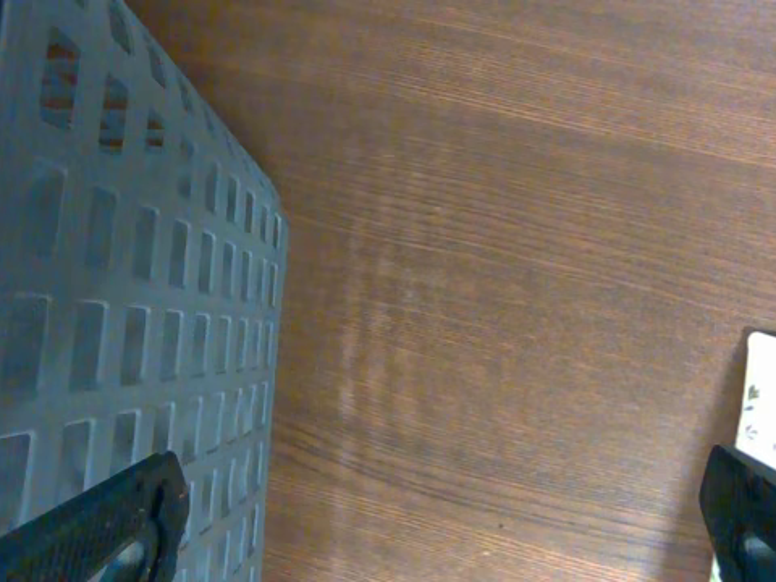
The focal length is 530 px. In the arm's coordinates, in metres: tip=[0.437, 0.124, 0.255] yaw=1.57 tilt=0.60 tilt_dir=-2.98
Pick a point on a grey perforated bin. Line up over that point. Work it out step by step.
Grey perforated bin: at (110, 353)
Going straight down, the gripper lands at: (488, 395)
Gap right in the picture ~ -0.115 m
Gap up in the picture ~ 0.023 m
Picture right, in the arm's axes = (cos(yaw), sin(yaw)) = (cos(1.57), sin(1.57)) = (0.001, 1.000)
Picture up, in the arm's axes = (-sin(yaw), cos(yaw)) = (-1.000, 0.001)
Move = gap right * picture right + gap up * picture up = -0.115 * (0.001, 1.000) + 0.023 * (-1.000, 0.001) = (-0.023, -0.115) m
New position = tip + move = (0.437, 0.124) + (-0.023, -0.115) = (0.414, 0.009) m
Distance to move = sqrt((-0.023)**2 + (-0.115)**2) = 0.117 m
Lined up before the move (within 0.02 m)? 0.117 >= 0.02, so no
